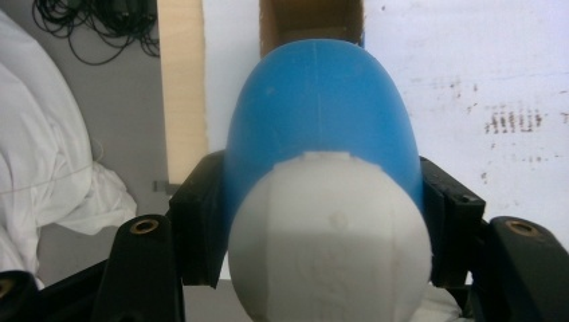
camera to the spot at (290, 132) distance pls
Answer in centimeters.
around 7.4 centimeters
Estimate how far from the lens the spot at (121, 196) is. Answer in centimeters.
around 126.0 centimeters
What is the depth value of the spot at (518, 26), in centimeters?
around 39.8 centimeters
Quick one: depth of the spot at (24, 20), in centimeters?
around 129.1 centimeters
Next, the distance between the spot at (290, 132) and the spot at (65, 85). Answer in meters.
around 1.570 meters
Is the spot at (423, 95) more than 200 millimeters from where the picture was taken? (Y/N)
Y
